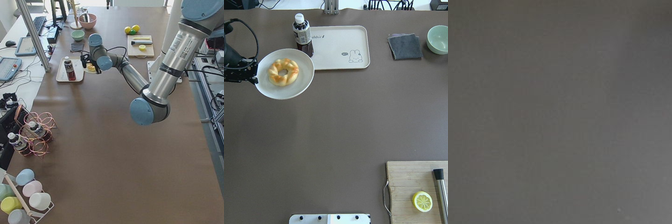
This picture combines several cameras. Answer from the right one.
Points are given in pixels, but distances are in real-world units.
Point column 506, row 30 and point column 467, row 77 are 1.6 in apart.
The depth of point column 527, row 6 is 12.0 in.
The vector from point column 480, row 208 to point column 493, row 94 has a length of 3.0 in.
